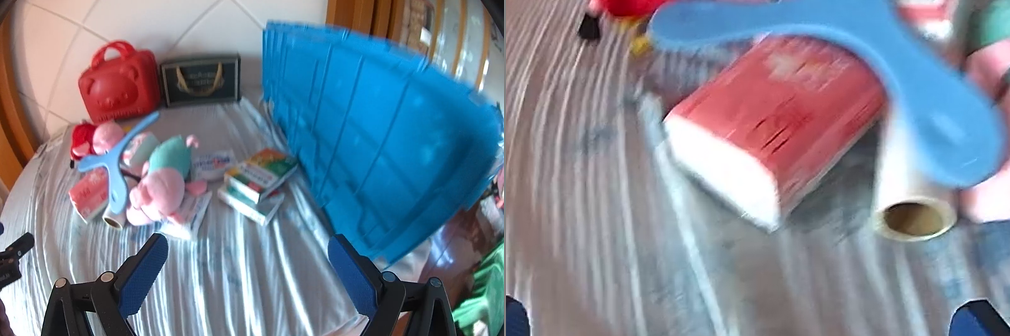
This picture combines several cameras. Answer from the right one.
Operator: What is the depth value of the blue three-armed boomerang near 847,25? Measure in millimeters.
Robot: 316 millimeters, roughly.
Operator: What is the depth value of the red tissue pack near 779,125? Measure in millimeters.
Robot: 285 millimeters, roughly.
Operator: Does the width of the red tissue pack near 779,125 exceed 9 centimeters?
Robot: yes
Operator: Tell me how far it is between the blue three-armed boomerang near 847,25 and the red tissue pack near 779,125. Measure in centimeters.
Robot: My estimate is 8.8 centimeters.
